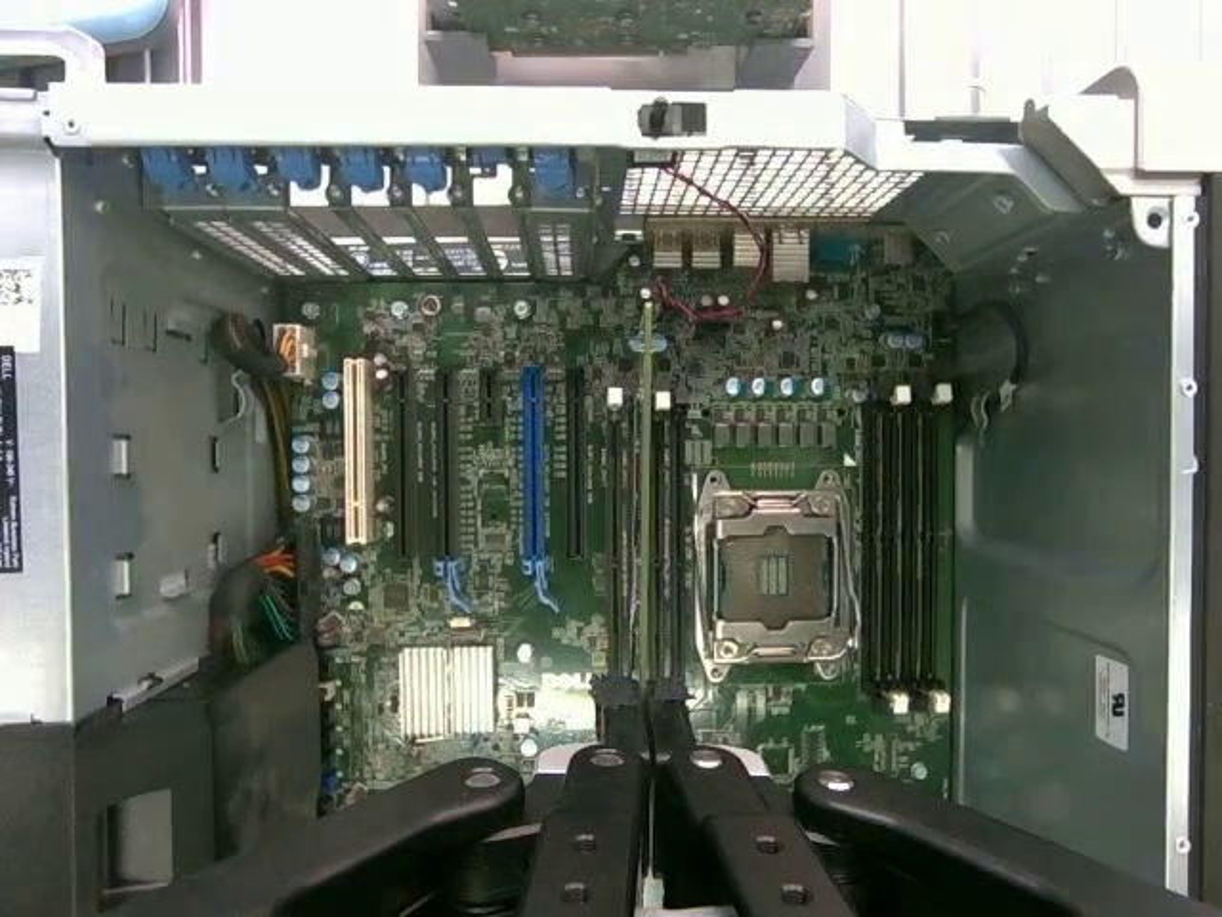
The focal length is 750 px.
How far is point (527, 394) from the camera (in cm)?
35.1
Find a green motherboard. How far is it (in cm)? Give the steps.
Position in the image: (499, 591)
Opposite edges: (319, 531), (951, 515)
Apparent size = √((951 − 319)² + (531 − 515)²) = 632 px
Real size ≈ 30.6 cm
Depth = focal length × real size / apparent size = 750 × 30.6 / 632 = 36.3 cm
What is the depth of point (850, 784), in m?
0.098
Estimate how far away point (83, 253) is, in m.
0.219
